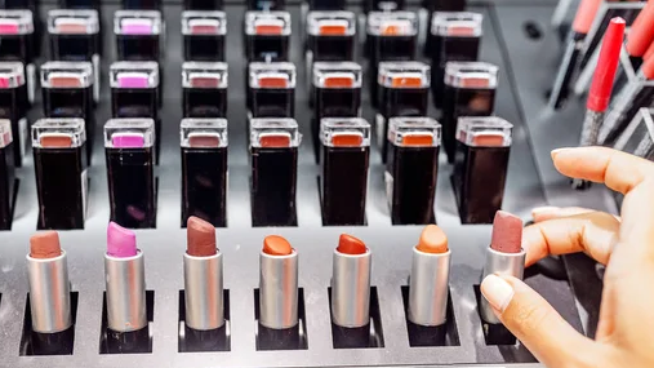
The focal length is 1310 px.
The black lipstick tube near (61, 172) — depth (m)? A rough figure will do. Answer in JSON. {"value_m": 0.60}
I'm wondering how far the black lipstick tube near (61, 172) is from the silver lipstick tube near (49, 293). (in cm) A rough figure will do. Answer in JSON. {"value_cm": 6}
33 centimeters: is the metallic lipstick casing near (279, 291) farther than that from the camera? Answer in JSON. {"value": true}
